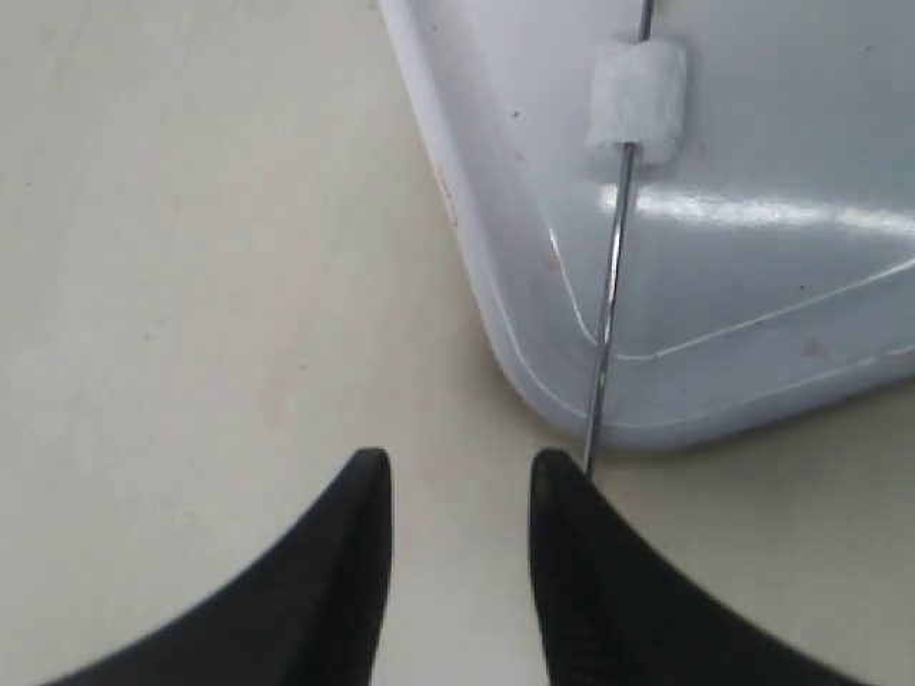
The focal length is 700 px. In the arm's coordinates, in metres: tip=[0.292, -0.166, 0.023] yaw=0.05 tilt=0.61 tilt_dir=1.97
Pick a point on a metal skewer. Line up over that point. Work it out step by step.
Metal skewer: pixel (611, 279)
Where the gripper would land: (501, 491)
Error right in the picture ≈ 0.025 m
Error up in the picture ≈ 0.047 m
Picture right, in the arm's axes = (cos(yaw), sin(yaw)) = (cos(0.05), sin(0.05)) = (0.999, 0.050)
Picture up, in the arm's axes = (-sin(yaw), cos(yaw)) = (-0.050, 0.999)
Move = error right × picture right + error up × picture up = 0.025 × (0.999, 0.050) + 0.047 × (-0.050, 0.999) = (0.023, 0.048) m
Goal = tip + move = (0.292, -0.166) + (0.023, 0.048) = (0.315, -0.118) m
Distance to move = √(0.023² + 0.048²) = 0.053 m
Lined up to begin with (within 0.02 m)? 0.053 ≥ 0.02, so no
